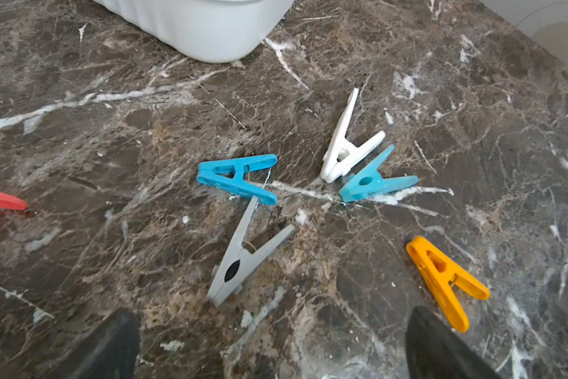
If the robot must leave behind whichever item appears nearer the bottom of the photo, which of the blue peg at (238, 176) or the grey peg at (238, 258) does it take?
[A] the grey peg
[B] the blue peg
B
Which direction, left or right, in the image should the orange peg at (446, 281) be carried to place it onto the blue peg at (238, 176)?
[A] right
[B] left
B
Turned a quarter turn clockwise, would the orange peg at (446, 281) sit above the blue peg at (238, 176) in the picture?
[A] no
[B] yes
A
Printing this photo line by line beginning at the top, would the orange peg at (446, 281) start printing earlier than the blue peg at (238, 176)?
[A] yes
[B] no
B
